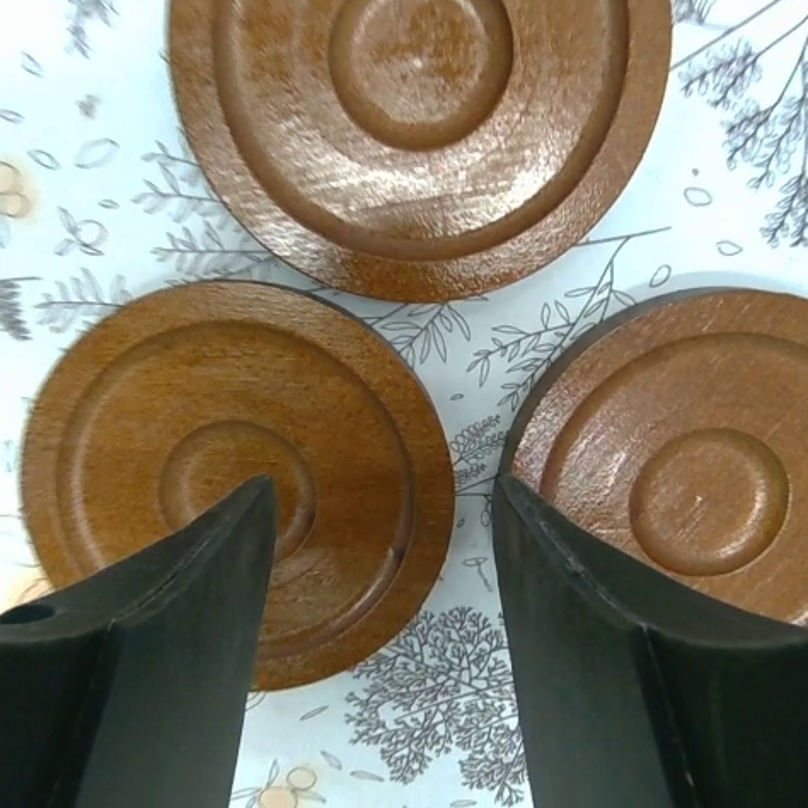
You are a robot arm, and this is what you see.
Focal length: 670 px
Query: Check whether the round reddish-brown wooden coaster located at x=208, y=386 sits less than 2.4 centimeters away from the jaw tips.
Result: No.
